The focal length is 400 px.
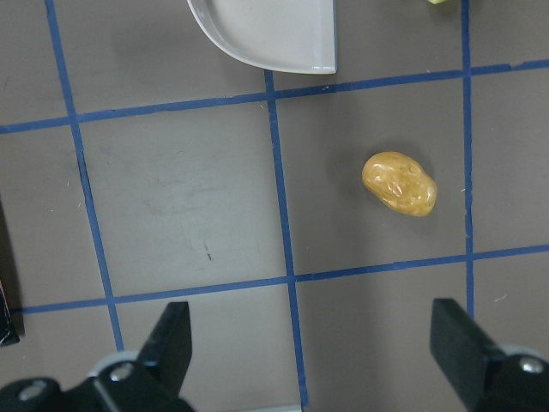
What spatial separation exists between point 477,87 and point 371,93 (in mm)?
131

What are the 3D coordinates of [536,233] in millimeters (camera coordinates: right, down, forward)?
(340, 38, 532)

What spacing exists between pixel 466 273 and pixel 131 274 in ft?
1.460

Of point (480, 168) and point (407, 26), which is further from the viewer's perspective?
point (480, 168)

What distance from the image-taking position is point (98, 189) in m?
0.500

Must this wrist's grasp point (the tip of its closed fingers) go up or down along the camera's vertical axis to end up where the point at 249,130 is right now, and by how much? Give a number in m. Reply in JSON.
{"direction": "up", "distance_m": 0.130}

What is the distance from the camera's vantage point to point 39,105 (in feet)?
1.566

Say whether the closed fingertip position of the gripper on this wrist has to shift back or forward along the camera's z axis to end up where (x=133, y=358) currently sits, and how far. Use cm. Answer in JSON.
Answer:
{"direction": "back", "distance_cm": 5.2}

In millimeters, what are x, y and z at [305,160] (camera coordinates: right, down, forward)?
(30, -57, 501)

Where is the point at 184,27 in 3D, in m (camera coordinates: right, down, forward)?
(-0.112, -0.208, 0.466)

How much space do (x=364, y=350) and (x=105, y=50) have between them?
508 mm

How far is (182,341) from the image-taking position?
131 mm

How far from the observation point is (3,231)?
1.662 ft

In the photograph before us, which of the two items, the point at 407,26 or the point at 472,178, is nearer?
the point at 407,26

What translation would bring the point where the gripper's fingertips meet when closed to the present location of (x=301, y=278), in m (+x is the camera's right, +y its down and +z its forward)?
(0.015, 0.058, 0.374)

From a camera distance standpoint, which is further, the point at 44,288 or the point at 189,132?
the point at 44,288

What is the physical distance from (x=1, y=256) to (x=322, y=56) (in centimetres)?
47.6

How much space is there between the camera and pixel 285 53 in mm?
472

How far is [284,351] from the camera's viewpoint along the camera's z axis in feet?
1.815

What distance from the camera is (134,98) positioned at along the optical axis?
48.0cm

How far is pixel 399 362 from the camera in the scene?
56.3cm

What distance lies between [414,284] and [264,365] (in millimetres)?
234

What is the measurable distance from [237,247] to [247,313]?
94 millimetres

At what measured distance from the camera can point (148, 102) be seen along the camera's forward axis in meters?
0.481

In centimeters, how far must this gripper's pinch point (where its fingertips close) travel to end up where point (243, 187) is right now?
35.7
